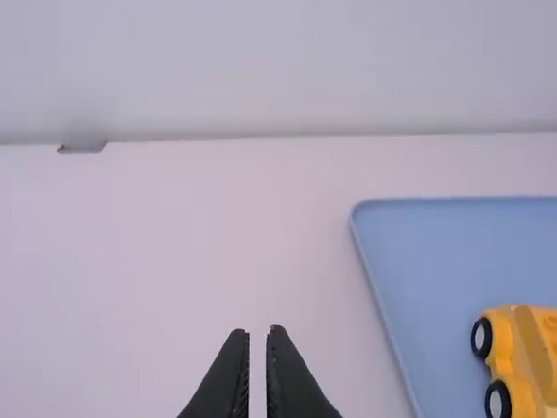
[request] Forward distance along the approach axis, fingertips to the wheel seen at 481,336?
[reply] 5.0 in
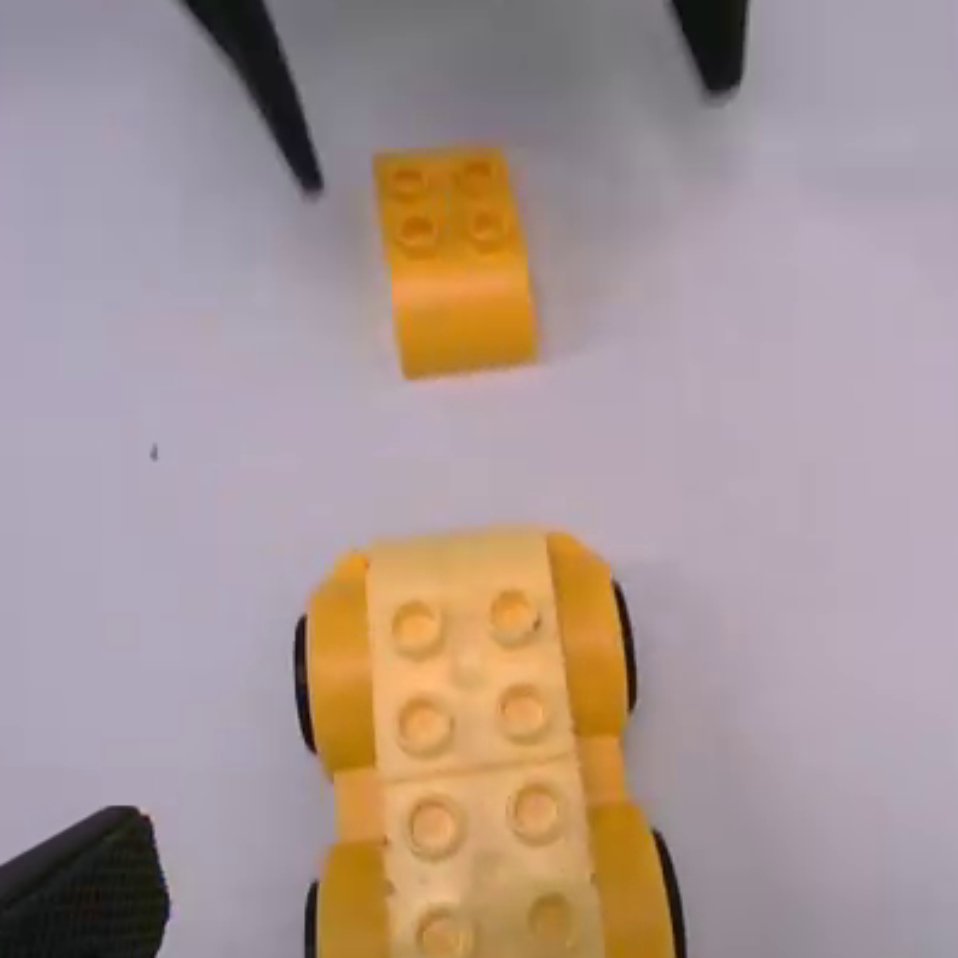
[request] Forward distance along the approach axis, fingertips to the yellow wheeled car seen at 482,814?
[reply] 1.6 in
